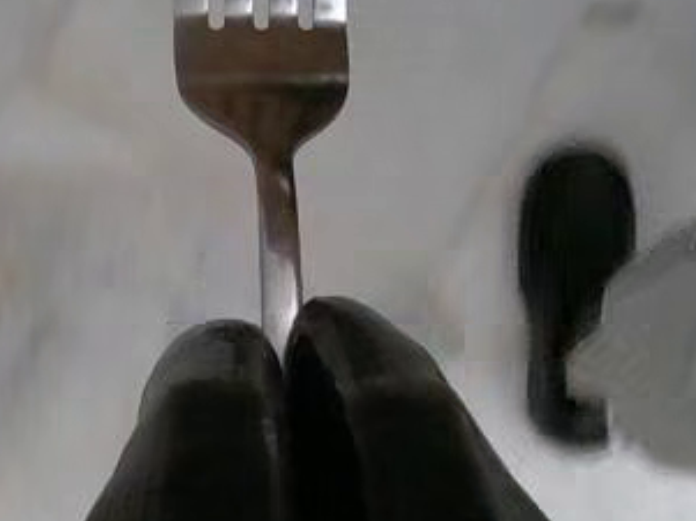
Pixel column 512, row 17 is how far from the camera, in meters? Around 0.651 m
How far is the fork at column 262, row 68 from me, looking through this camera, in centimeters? Around 12.3 cm
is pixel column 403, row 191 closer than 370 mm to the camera No
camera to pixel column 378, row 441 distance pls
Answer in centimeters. Around 6.9 cm
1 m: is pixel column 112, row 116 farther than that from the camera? No
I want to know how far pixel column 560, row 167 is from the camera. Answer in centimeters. Around 64.0 cm
